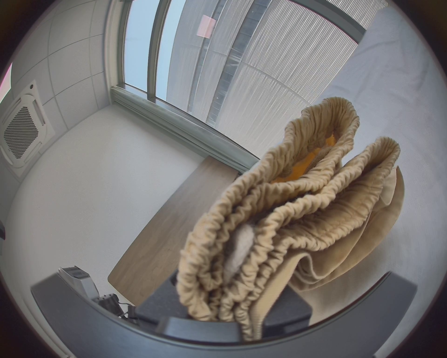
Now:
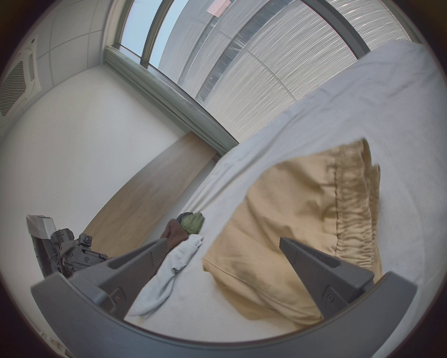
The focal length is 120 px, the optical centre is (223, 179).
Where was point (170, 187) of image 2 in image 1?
[197, 216]
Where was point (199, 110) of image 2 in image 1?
[212, 133]
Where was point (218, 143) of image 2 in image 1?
[237, 162]
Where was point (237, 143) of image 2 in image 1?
[258, 159]
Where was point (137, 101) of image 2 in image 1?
[150, 134]
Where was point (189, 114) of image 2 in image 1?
[203, 139]
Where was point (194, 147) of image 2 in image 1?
[214, 171]
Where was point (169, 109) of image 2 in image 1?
[183, 137]
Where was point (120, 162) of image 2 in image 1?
[144, 197]
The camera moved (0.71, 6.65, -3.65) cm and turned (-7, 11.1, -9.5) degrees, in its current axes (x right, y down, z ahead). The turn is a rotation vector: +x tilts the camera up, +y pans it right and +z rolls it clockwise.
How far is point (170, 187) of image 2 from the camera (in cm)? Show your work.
Match in image 1: (197, 216)
Lens distortion: small
With the camera's turn undone = (197, 216) rotated by (7, -11.1, 9.5) degrees = (168, 196)
Disparity in y = 196 - 187 = 9 px, too small to triangulate
Estimated depth ≈ 95.8 cm
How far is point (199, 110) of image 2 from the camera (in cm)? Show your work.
Match in image 1: (212, 133)
Lens distortion: too large to triangulate
Estimated depth ≈ 109.0 cm
